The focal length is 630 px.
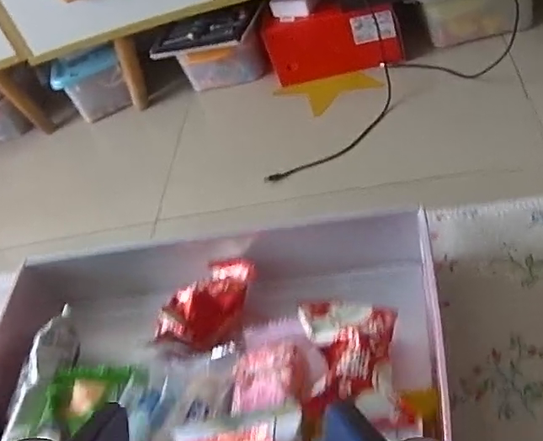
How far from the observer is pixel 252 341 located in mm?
326

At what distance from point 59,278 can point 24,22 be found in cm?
82.0

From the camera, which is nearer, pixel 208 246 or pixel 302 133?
pixel 208 246

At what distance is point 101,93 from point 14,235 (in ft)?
1.090

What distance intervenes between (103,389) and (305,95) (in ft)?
2.751

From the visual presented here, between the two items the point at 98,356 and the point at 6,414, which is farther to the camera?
the point at 98,356

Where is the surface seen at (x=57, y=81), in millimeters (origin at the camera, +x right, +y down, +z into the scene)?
(-415, -279, 1166)

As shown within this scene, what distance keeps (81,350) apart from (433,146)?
66.5 centimetres

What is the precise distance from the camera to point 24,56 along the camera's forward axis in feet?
3.602

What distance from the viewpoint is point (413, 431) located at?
26.2 cm

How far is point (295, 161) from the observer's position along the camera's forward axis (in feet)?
3.187

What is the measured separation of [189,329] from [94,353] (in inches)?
3.30

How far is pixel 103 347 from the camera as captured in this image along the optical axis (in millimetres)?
380

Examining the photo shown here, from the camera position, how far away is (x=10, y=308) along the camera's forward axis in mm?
366

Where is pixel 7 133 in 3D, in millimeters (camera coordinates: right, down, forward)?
(-580, -200, 1296)

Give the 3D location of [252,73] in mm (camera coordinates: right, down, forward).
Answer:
(-32, -272, 1142)

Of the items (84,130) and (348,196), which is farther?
(84,130)

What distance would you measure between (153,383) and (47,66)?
3.451 feet

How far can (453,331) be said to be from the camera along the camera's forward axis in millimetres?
322

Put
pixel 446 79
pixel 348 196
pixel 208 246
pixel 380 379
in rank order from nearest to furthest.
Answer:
pixel 380 379 → pixel 208 246 → pixel 348 196 → pixel 446 79

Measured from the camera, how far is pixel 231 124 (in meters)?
1.086

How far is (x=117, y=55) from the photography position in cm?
112.3

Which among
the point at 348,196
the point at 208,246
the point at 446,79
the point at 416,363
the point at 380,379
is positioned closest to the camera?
the point at 380,379
